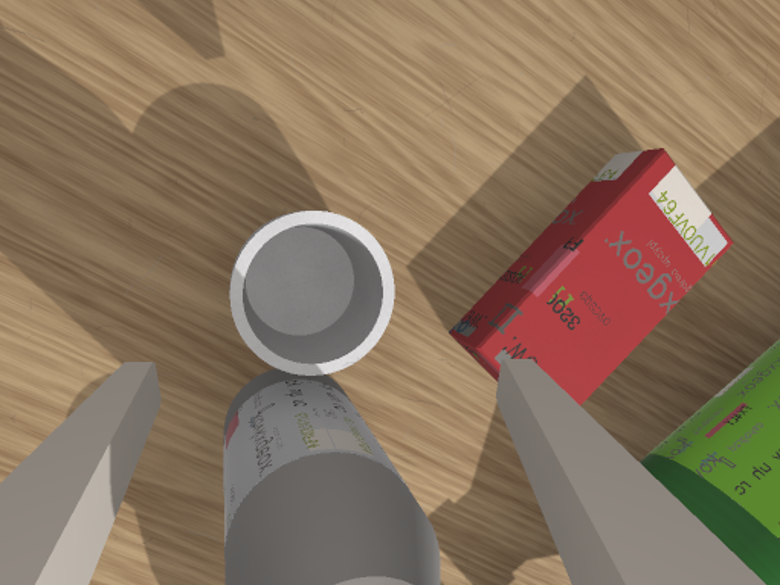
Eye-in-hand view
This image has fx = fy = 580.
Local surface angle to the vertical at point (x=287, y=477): 0 deg
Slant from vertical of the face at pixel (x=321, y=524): 20 deg
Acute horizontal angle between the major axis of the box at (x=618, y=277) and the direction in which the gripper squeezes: 46 deg
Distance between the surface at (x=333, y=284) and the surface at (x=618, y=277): 0.09 metres
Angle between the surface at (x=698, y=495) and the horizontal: 72 deg
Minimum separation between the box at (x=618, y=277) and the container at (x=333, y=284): 0.03 metres
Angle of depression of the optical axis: 72 deg
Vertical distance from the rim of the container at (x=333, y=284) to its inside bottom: 0.03 metres
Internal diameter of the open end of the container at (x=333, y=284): 0.04 metres
